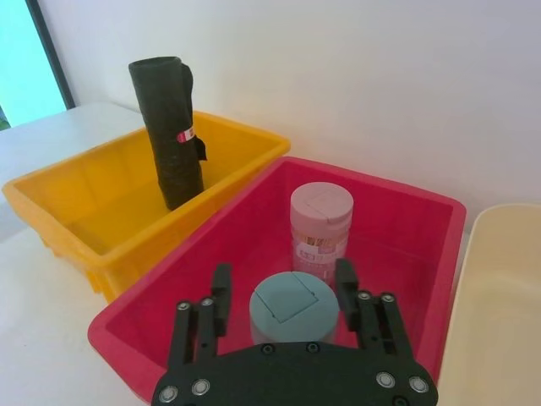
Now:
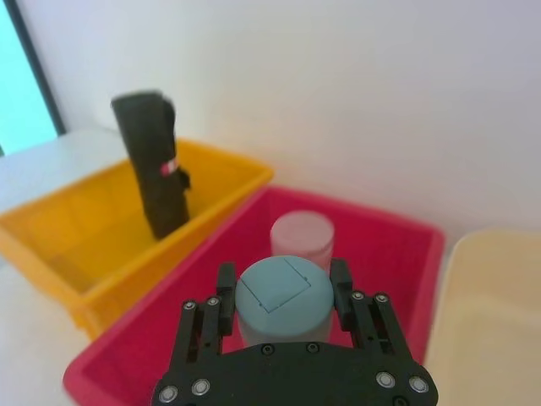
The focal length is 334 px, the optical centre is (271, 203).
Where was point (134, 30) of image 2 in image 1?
out of view
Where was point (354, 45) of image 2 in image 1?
[379, 11]
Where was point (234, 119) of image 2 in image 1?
[249, 91]
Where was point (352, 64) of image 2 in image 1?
[375, 32]
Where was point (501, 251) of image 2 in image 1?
[524, 227]
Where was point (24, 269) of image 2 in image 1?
[43, 231]
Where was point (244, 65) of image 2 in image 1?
[262, 34]
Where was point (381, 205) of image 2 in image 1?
[398, 181]
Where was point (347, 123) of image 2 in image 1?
[367, 95]
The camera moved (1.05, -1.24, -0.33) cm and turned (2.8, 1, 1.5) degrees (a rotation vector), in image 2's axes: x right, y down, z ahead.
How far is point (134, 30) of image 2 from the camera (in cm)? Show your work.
Same point in image 1: out of view, so can't triangulate
Depth by eye ~ 49.2 cm
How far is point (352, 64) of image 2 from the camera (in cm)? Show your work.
Same point in image 1: (375, 32)
Lens distortion: small
Without the rotation = (375, 32) rotated by (-2.8, -1, -1.5) degrees = (362, 50)
Disparity in y = 50 - 64 = -14 px
Pixels from centre = 50 - 203 = -153 px
Depth = (focal length * move down - pixels from centre * move ahead) / disparity = (334 * (-1.24) - (-153) * (-0.33)) / (-14) = (-414.16 - 50.49) / (-14) = -464.65 / (-14) = 33.2 cm
